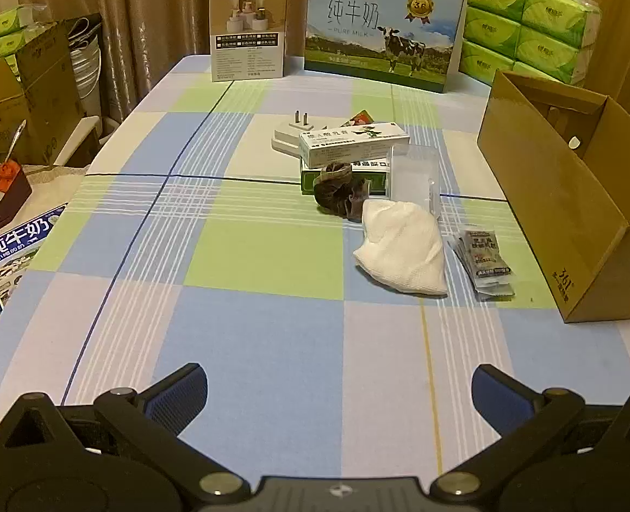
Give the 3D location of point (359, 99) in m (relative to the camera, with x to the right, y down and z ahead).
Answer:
(0.071, -0.266, 0.650)

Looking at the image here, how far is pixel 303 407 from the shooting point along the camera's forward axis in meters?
0.281

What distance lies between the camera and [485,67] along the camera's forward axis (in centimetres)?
74.0

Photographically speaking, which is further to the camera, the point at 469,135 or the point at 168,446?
the point at 469,135

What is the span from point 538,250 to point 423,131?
0.900 ft

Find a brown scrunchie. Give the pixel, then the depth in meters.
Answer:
(335,187), 0.416 meters

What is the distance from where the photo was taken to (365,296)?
358 mm

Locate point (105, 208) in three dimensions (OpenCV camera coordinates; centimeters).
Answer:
(-24.7, -5.7, 43.2)

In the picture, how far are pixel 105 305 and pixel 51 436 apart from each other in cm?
30.2

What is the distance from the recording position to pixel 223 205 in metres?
0.444

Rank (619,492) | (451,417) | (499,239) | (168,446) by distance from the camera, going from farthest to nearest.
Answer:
(499,239) > (451,417) > (168,446) > (619,492)

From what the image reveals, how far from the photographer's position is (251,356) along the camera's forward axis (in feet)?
1.015

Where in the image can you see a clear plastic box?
(414, 178)

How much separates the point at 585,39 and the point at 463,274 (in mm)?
566

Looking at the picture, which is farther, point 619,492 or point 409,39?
point 409,39

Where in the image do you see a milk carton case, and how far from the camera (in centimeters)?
(383, 30), 63.9 centimeters

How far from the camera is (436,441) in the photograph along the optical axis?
26.2cm

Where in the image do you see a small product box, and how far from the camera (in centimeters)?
[248,30], 61.8 centimeters

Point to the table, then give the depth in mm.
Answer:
(254,315), 338 mm

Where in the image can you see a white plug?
(292, 132)

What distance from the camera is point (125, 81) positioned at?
149.0 cm

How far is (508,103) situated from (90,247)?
0.523 meters

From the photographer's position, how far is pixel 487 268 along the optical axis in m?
0.359
